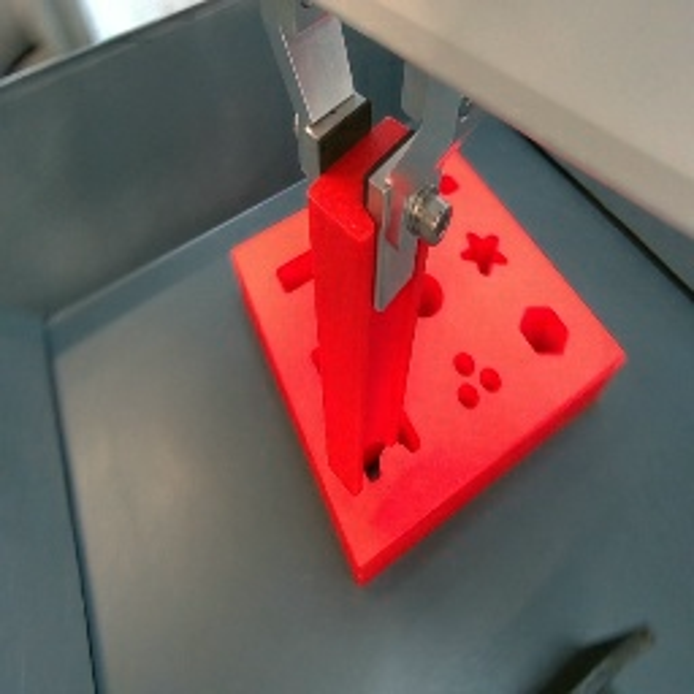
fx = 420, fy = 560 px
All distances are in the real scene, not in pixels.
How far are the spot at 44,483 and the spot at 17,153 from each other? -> Approximately 0.202 m
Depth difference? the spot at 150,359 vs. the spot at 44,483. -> Approximately 0.063 m
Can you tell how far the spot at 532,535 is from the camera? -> Approximately 0.305 m
